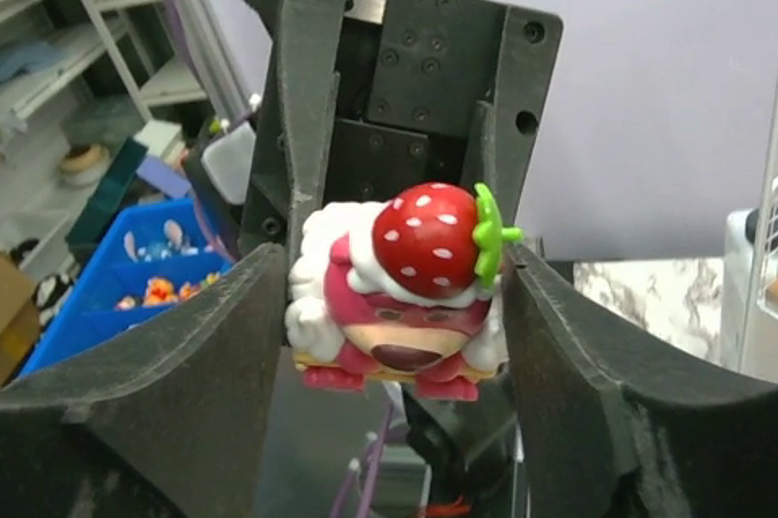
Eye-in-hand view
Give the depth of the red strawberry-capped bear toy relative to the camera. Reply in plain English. 127mm.
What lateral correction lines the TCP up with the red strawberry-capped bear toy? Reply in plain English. Approximately 1mm to the right.
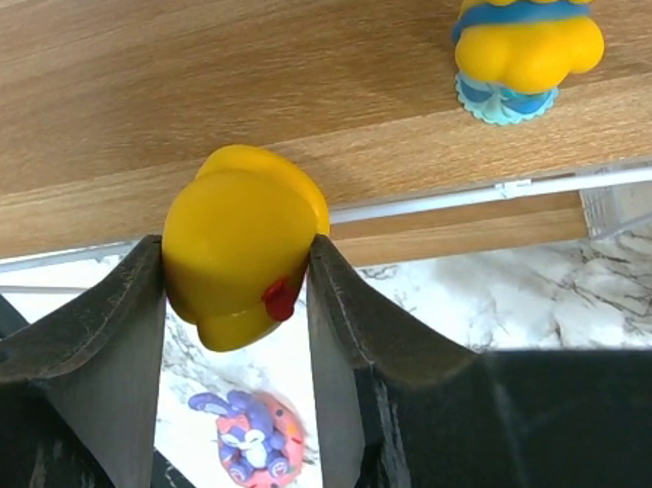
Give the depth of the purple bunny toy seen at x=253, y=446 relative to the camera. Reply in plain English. 372mm.
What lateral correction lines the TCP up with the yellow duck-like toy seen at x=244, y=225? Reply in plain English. Approximately 2mm to the right.
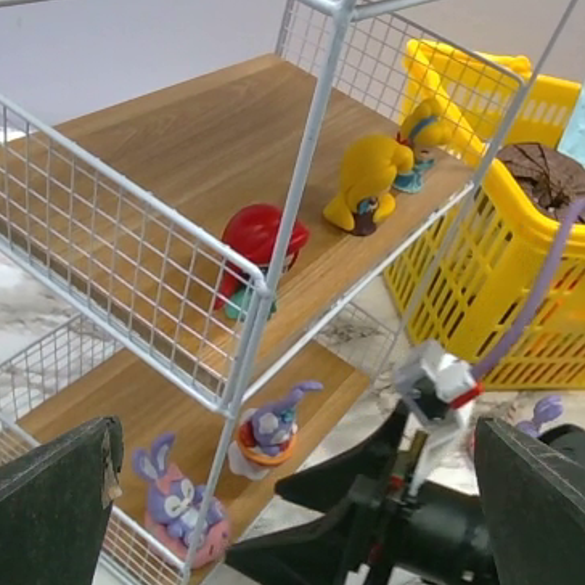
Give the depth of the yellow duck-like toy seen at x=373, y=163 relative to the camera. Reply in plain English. 332mm.
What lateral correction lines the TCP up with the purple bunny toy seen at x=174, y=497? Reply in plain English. Approximately 95mm to the left.
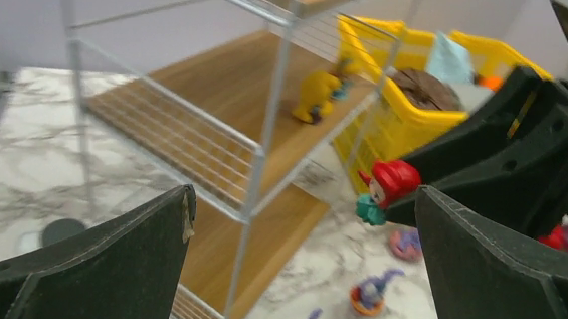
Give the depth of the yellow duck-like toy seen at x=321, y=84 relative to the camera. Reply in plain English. 394mm.
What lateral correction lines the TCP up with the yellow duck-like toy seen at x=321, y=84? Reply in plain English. Approximately 7mm to the right.
